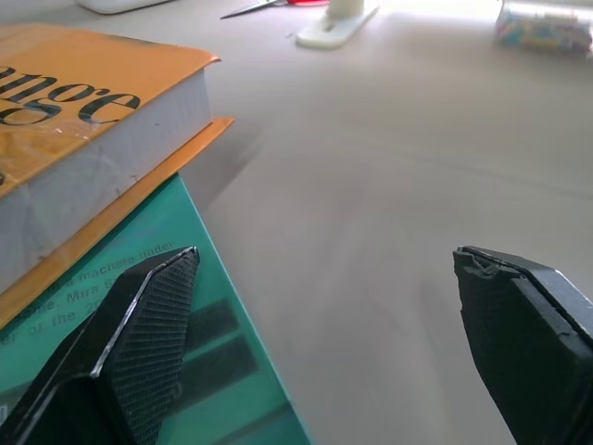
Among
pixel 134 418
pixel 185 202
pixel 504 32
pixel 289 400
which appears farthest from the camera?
pixel 504 32

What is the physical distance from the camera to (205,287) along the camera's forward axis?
0.108 m

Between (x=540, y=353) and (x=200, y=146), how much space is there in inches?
5.43

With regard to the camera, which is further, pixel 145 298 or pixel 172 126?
pixel 172 126

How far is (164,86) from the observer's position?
0.141 meters

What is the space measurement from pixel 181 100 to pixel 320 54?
18.6 centimetres

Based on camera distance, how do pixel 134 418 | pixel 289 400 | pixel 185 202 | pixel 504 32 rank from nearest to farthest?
pixel 134 418, pixel 289 400, pixel 185 202, pixel 504 32

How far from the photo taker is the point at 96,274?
113 millimetres

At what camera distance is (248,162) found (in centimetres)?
18.3

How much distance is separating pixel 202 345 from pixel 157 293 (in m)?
0.027

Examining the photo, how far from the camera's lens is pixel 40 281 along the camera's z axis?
107mm

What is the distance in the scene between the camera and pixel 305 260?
0.443ft

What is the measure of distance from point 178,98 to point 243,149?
1.99 inches

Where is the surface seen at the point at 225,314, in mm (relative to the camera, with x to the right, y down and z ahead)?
(-18, 26, 101)

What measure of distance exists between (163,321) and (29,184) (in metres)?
0.064

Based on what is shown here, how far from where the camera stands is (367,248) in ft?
0.456

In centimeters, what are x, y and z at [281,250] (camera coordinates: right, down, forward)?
(-0.4, 1.1, 13.8)

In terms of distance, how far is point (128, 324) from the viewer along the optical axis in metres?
0.063

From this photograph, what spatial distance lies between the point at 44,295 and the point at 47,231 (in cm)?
1.9

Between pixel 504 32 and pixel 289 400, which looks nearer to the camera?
pixel 289 400

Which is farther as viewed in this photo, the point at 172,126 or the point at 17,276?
the point at 172,126

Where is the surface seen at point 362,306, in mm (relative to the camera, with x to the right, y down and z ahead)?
(23, 28, 119)

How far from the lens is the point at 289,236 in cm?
14.4
